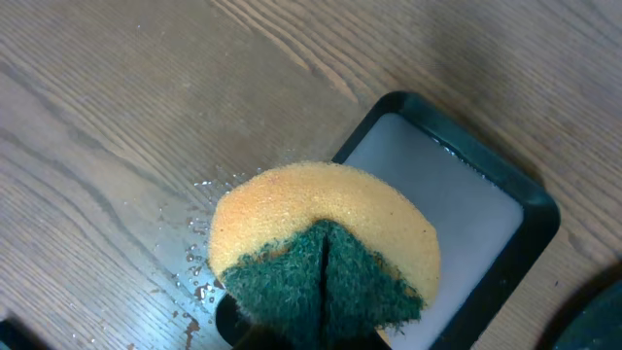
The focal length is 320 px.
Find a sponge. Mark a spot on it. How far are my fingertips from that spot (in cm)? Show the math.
Where the fingertips would meet: at (310, 287), depth ≈ 9.5 cm
Sponge: at (325, 257), depth ≈ 7.2 cm
Ahead = object depth - fingertip depth = 7.2 - 9.5 = -2.3 cm
Right of the fingertips ≈ 0.4 cm
Down from the fingertips ≈ -1.5 cm
Total distance = sqrt(ahead^2 + right^2 + down^2) = sqrt((-2.3)^2 + 0.4^2 + (-1.5)^2) = 2.8 cm
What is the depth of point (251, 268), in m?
0.074
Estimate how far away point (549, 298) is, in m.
0.295
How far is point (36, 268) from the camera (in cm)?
32.3
